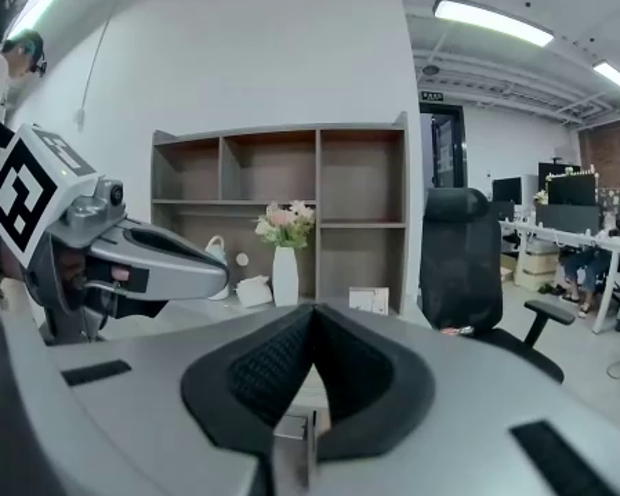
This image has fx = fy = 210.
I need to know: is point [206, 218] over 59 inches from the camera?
No.

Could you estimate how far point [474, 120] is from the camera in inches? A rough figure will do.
The camera is separated from point [474, 120] by 105 inches.

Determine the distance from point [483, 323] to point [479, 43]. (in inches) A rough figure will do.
Point [483, 323] and point [479, 43] sit about 114 inches from each other.

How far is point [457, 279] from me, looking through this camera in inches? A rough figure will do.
Point [457, 279] lies at roughly 35 inches from the camera.

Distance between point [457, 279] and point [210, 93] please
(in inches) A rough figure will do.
In the real scene, point [457, 279] and point [210, 93] are separated by 54 inches, point to point.

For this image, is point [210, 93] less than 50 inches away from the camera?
Yes.

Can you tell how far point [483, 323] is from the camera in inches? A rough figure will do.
From the viewpoint of this photo, point [483, 323] is 34 inches away.

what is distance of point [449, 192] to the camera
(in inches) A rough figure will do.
The depth of point [449, 192] is 36 inches.

